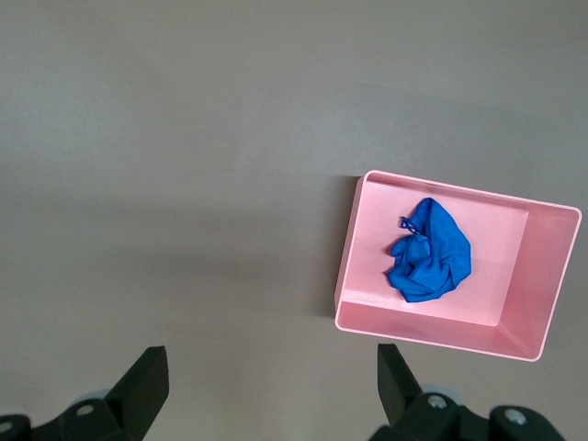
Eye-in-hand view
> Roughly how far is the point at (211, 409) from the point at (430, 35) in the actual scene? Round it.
77 cm
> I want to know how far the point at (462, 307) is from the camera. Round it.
64 cm
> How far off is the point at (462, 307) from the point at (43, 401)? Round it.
80 cm
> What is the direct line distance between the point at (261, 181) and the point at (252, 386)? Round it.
38 cm
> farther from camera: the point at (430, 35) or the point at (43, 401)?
the point at (43, 401)
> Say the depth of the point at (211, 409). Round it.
67 cm
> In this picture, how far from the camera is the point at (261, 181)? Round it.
61 cm
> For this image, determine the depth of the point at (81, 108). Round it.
59 cm
